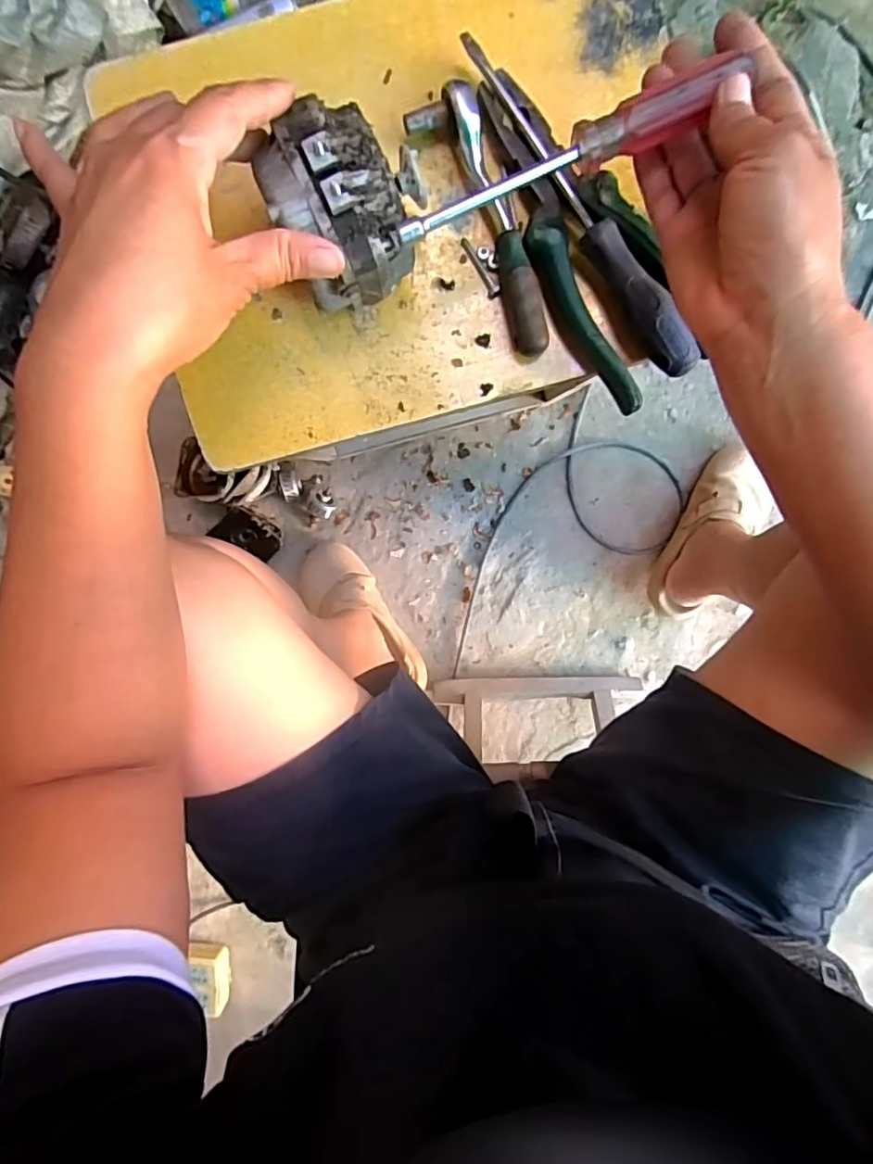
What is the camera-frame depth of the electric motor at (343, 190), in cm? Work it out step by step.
Edge pixels: (285, 110), (385, 298)
Real size across the line of sight ~ 10.8 cm
Size in the image = sqrt((385 - 285)**2 + (298 - 110)**2) = 213 px
Focal length ~ 590 px
Depth = focal length * real size / size in the image = 590 * 10.8 / 213 = 29.9 cm
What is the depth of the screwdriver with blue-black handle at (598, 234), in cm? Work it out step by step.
Edge pixels: (470, 34), (672, 377)
Real size across the line of sight ~ 22.7 cm
Size in the image = sqrt((672 - 470)**2 + (377 - 34)**2) = 398 px
Depth = focal length * real size / size in the image = 590 * 22.7 / 398 = 33.7 cm
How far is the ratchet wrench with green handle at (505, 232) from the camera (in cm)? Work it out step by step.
Edge pixels: (457, 79), (537, 357)
Real size across the line of sight ~ 17.0 cm
Size in the image = sqrt((537 - 457)**2 + (357 - 79)**2) = 289 px
Depth = focal length * real size / size in the image = 590 * 17.0 / 289 = 34.7 cm
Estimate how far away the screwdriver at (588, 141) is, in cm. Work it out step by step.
Edge pixels: (400, 242), (753, 66)
Real size across the line of sight ~ 19.3 cm
Size in the image = sqrt((753 - 400)**2 + (242 - 66)**2) = 394 px
Depth = focal length * real size / size in the image = 590 * 19.3 / 394 = 28.9 cm
